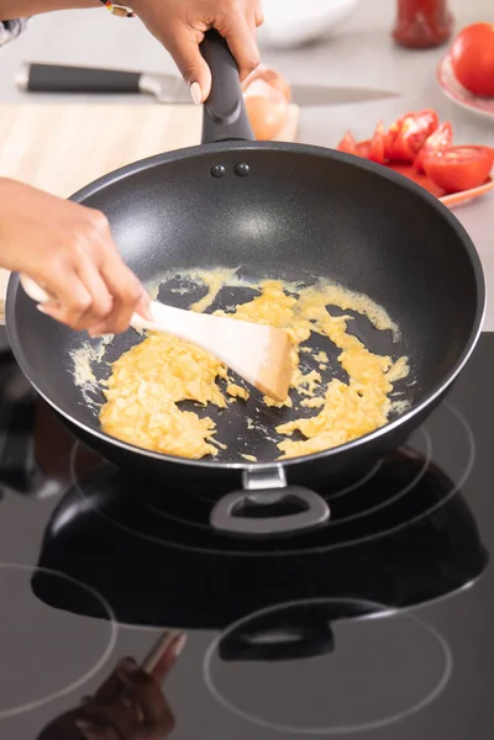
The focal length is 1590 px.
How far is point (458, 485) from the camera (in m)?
0.921
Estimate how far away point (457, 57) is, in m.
1.212
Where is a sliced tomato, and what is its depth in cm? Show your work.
Pixel: (409, 135)
Edges: (385, 157), (435, 111)
Size in pixels = sqrt((435 - 385)^2 + (157 - 111)^2) = 68 px
Actual size: about 4.9 cm
Distance = focal length * actual size / size in pixels = 1590 * 4.9 / 68 = 114.6 cm
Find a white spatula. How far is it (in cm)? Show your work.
Pixel: (217, 339)
Edges: (22, 275), (289, 366)
Size in pixels = sqrt((289 - 22)^2 + (366 - 275)^2) = 282 px
Actual size: about 17.0 cm
Distance = focal length * actual size / size in pixels = 1590 * 17.0 / 282 = 95.9 cm
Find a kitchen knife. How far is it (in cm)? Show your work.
Pixel: (168, 85)
Edges: (16, 78), (394, 96)
Size in pixels = sqrt((394 - 16)^2 + (96 - 78)^2) = 378 px
Actual size: about 29.8 cm
Distance = focal length * actual size / size in pixels = 1590 * 29.8 / 378 = 125.3 cm
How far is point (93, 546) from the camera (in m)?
0.904
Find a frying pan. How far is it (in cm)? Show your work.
Pixel: (273, 243)
Edges: (29, 376), (462, 228)
Size in pixels = sqrt((462 - 29)^2 + (376 - 228)^2) = 458 px
Actual size: about 29.9 cm
Distance = focal length * actual size / size in pixels = 1590 * 29.9 / 458 = 103.8 cm
